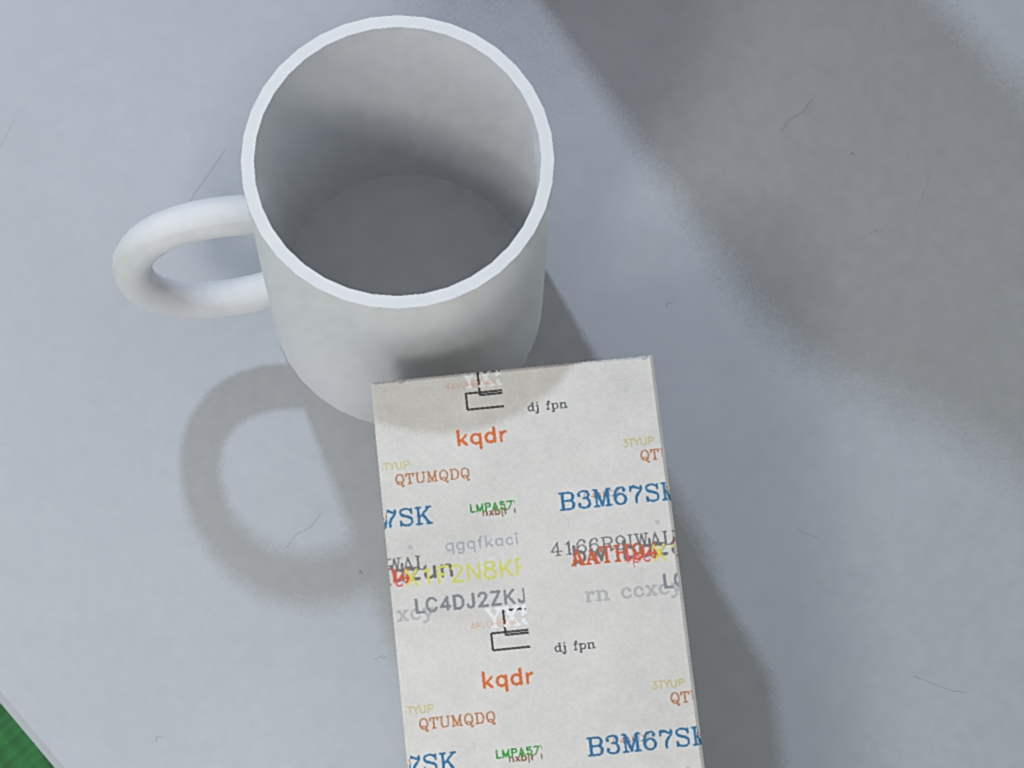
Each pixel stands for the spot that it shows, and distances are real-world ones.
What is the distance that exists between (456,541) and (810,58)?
20.1 centimetres

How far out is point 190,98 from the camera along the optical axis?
30.09 inches

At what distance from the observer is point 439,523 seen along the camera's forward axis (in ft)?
2.137

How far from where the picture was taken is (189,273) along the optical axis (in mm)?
750

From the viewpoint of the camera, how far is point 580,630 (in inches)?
25.38

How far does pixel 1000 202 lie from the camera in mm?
759

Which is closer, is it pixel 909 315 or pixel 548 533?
pixel 548 533

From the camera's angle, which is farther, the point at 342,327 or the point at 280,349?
the point at 280,349

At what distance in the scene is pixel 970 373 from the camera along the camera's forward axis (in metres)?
0.745

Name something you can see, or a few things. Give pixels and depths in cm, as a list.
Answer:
- mug (378,210): 75.1 cm

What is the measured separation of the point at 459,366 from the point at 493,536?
0.199 ft

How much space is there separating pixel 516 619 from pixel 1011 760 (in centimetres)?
15.3

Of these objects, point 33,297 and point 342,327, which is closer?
point 342,327

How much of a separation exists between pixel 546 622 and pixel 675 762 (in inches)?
1.75

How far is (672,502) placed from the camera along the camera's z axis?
0.734m

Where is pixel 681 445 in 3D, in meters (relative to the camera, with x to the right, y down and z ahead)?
(0.046, 0.017, 0.738)

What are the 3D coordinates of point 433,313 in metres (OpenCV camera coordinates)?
(-0.019, -0.017, 0.646)

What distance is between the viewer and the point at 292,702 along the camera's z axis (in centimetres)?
71.7
